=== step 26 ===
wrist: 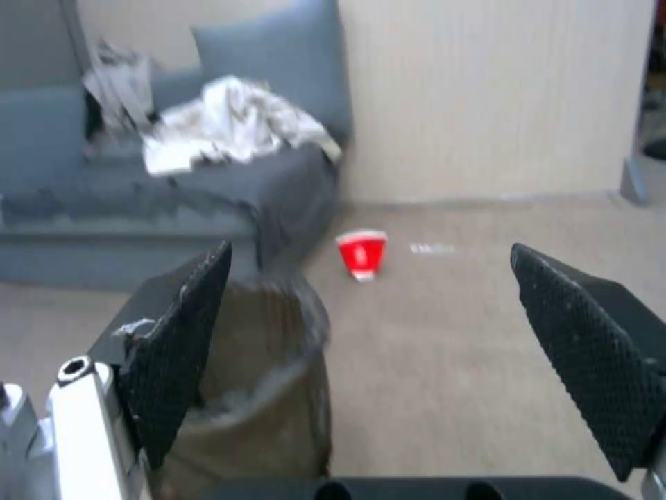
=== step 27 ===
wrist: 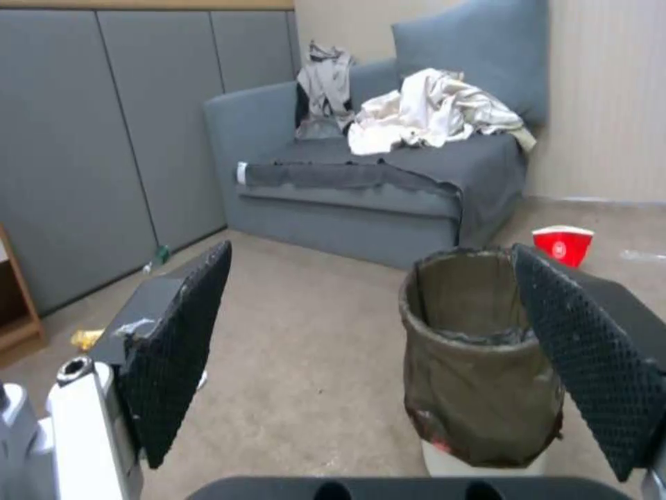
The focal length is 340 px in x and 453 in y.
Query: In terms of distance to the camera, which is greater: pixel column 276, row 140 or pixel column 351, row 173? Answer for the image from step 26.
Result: Pixel column 351, row 173
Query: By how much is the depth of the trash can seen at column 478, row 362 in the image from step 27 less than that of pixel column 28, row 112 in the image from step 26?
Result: 3.4 feet
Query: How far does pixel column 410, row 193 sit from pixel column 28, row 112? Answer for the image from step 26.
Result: About 5.6 feet
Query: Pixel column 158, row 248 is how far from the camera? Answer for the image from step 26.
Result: About 3.5 feet
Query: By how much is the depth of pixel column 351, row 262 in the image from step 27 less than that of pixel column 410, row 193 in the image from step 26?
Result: 0.7 feet
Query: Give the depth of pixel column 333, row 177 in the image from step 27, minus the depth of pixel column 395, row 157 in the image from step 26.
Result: -0.7 feet
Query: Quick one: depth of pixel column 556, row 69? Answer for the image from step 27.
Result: About 4.5 feet
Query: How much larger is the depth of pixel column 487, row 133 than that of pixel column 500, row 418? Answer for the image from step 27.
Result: About 2.8 feet
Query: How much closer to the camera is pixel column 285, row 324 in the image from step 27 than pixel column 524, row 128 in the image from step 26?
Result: 0.9 feet
